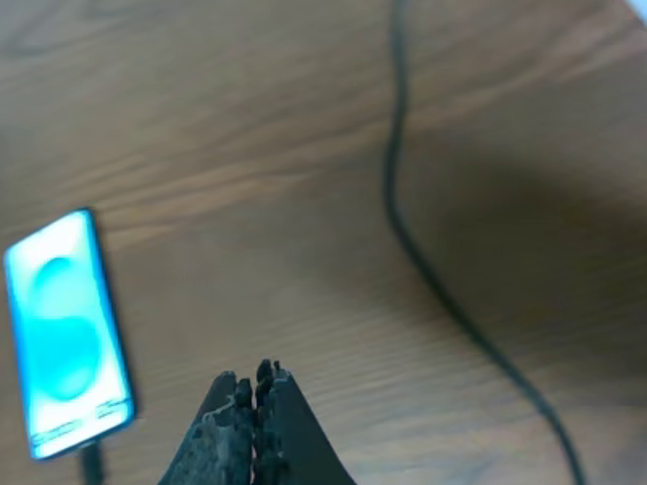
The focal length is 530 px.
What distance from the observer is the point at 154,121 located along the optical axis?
38.4cm

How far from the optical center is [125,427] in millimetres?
308

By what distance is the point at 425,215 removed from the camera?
1.028 feet

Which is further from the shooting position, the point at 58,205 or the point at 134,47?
the point at 134,47

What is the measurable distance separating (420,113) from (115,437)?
0.903 ft

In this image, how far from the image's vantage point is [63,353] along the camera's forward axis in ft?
1.063

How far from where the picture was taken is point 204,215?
346 mm

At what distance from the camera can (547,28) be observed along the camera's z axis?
0.337 metres

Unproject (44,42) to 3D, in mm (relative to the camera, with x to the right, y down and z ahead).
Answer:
(-257, -186, 446)

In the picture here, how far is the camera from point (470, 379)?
10.99 inches

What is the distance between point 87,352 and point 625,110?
13.60 inches

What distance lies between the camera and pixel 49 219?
0.375 m

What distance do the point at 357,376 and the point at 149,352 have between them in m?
0.132

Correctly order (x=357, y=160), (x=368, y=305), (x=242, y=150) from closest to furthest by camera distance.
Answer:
(x=368, y=305) → (x=357, y=160) → (x=242, y=150)

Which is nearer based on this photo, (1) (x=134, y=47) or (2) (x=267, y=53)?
(2) (x=267, y=53)

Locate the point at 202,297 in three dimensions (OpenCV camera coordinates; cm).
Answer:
(-7.7, 3.5, 32.6)

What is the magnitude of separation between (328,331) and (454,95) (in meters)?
0.164
